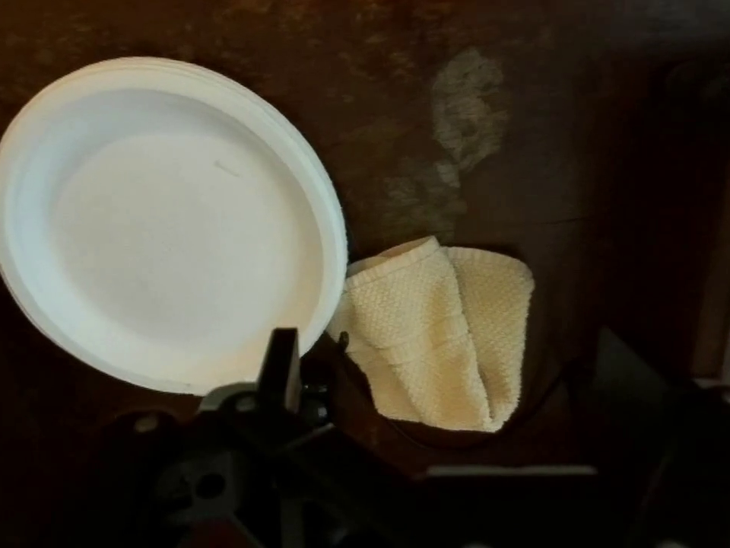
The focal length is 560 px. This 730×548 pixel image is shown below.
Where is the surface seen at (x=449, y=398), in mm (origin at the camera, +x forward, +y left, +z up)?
(423, -63, -94)

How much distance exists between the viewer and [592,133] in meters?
0.382

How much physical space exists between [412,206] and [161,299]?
0.218 m

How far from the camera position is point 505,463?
526 mm

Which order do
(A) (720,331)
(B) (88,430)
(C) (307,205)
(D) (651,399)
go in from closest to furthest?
(D) (651,399) < (A) (720,331) < (C) (307,205) < (B) (88,430)

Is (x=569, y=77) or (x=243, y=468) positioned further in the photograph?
(x=569, y=77)

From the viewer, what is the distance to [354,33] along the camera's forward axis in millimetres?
360

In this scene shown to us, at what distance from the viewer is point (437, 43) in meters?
0.361

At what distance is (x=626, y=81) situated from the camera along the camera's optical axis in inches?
14.43

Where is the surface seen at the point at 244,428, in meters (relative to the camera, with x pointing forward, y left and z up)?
(0.107, 0.023, -0.030)

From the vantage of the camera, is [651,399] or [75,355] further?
[75,355]

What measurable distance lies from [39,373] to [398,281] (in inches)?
14.02

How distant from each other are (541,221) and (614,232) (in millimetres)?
53

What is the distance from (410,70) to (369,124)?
4.4 cm

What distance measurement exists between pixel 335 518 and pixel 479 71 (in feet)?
1.113

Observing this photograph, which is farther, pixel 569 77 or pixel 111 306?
pixel 111 306

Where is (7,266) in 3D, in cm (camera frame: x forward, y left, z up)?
(41.8, 27.4, 0.6)

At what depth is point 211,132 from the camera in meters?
0.382

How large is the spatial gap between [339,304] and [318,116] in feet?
0.454

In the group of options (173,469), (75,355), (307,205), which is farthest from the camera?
(75,355)

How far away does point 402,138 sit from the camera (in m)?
0.390

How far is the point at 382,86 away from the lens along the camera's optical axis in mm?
375

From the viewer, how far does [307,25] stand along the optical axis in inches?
14.14
